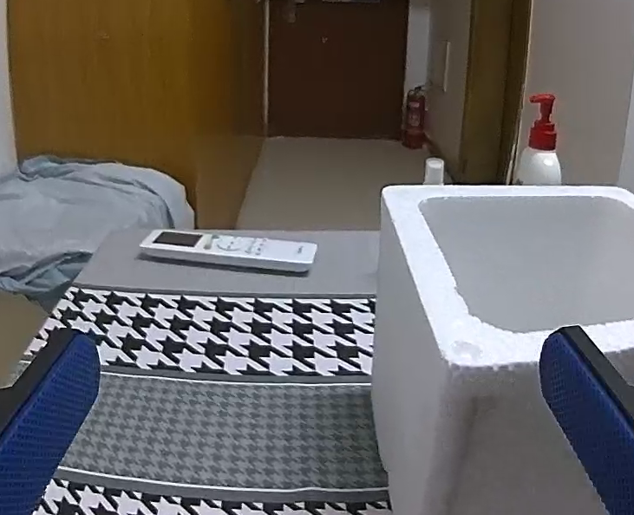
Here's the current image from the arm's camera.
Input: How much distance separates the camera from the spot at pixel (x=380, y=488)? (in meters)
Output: Around 0.311 m.
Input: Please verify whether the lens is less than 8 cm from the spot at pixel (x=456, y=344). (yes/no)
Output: No.
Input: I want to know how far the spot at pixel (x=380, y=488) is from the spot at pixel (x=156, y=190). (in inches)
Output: Around 48.2 in.
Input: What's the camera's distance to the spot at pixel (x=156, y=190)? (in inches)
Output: Around 54.9 in.
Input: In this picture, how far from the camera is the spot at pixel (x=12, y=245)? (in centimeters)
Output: Around 109.1 cm.
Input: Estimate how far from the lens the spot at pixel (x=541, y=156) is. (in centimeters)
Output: Around 46.7 cm.
